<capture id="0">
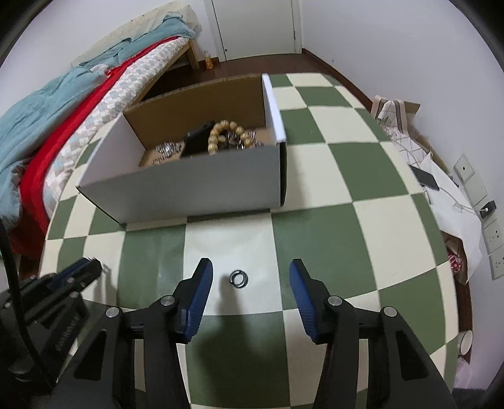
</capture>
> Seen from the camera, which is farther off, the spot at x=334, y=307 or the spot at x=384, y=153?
spot at x=384, y=153
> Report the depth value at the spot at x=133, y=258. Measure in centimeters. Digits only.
16.1
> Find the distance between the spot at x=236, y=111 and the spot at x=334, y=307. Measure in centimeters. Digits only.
21.3
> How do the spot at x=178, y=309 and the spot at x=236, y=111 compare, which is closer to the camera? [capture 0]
spot at x=178, y=309
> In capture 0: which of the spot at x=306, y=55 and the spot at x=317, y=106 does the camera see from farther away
spot at x=306, y=55
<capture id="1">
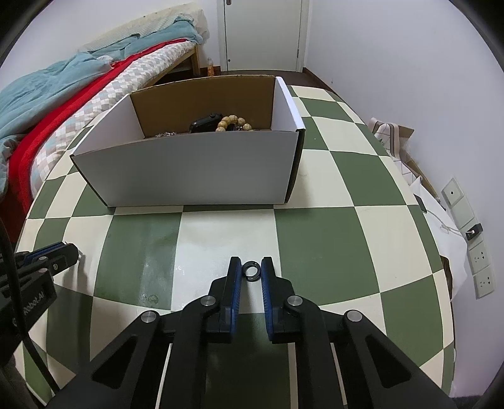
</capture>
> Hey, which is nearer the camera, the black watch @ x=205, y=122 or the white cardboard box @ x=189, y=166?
white cardboard box
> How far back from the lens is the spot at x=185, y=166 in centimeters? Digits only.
12.3
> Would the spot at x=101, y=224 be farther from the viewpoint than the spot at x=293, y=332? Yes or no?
Yes
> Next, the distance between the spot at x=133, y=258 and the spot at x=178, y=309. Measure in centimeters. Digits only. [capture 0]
12.7
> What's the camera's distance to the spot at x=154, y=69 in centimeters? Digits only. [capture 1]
66.4
